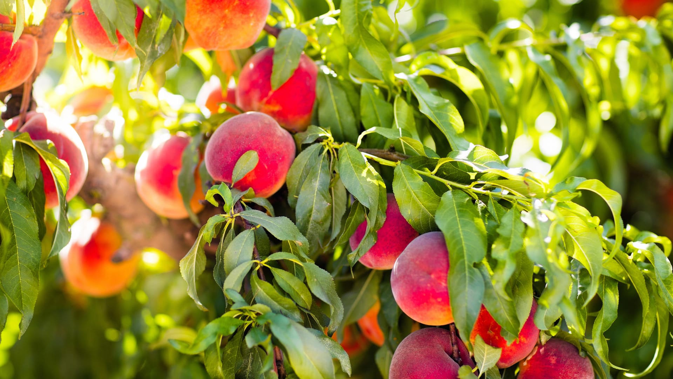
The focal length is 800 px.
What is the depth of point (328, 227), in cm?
70.2
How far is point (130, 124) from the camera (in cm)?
94.1
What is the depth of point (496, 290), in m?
0.576
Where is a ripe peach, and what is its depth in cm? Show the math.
Location: (63, 150)
Endpoints: (40, 113), (76, 194)
Span in pixels = √((76 − 40)² + (194 − 113)²) = 89 px
Physical span ≈ 8.2 cm
Depth = focal length × physical span ÷ span in pixels = 800 × 8.2 ÷ 89 = 73.7 cm
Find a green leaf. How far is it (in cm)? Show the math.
Location: (463, 256)
Endpoints: (457, 191), (468, 336)
Span in pixels = √((468 − 457)² + (336 − 191)²) = 145 px
Physical span ≈ 10.6 cm
Depth = focal length × physical span ÷ span in pixels = 800 × 10.6 ÷ 145 = 58.5 cm
